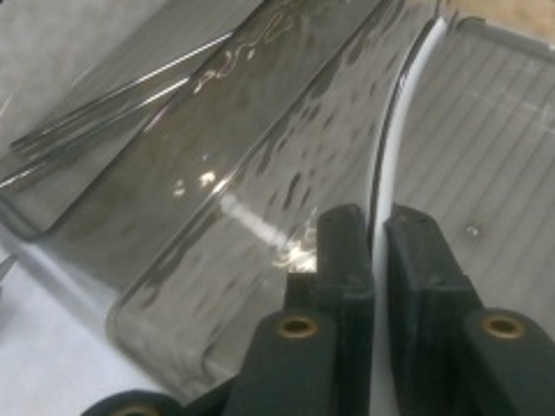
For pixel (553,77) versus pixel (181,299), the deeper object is pixel (553,77).
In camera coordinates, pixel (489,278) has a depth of 223 mm.
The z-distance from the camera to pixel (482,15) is 289 mm.
